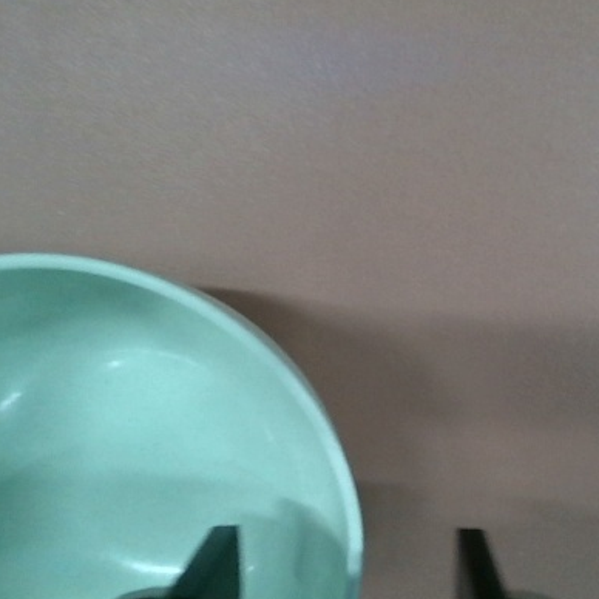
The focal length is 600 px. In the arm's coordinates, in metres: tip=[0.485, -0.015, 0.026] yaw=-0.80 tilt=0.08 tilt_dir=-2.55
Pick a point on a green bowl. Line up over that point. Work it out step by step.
Green bowl: at (94, 414)
Going straight down, the gripper lands at: (351, 557)
Error right in the image ≈ -0.080 m
Error up in the image ≈ 0.033 m
Image right, in the arm's axes = (cos(yaw), sin(yaw)) = (cos(-0.80), sin(-0.80)) = (0.697, -0.717)
Image up, in the arm's axes = (-sin(yaw), cos(yaw)) = (0.717, 0.697)
Move = error right * image right + error up * image up = -0.080 * (0.697, -0.717) + 0.033 * (0.717, 0.697) = (-0.032, 0.080) m
Target = tip + move = (0.485, -0.015) + (-0.032, 0.080) = (0.453, 0.065) m
Length of the move = sqrt((-0.032)^2 + 0.080^2) = 0.086 m
Lined up to begin with (within 0.02 m)? 0.086 >= 0.02, so no
